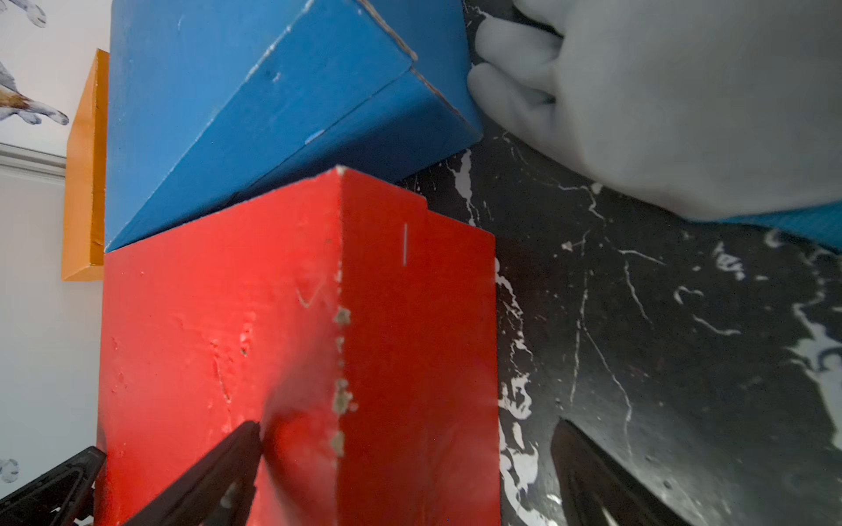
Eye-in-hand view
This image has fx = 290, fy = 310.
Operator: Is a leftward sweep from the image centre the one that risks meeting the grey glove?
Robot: no
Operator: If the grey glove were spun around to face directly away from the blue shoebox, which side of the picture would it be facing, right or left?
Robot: right
